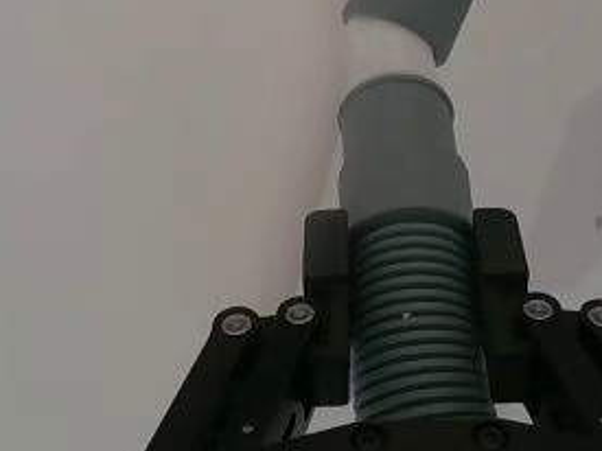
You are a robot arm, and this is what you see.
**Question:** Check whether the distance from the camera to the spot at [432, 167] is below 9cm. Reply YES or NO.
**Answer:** NO.

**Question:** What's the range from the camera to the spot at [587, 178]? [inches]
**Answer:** About 12.0in.

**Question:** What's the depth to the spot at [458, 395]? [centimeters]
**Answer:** About 13.2cm.

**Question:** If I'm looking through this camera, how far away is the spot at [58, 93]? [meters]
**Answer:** About 0.417m.

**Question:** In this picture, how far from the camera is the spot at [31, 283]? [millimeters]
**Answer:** About 396mm.

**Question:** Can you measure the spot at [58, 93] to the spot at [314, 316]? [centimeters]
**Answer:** About 30.8cm.

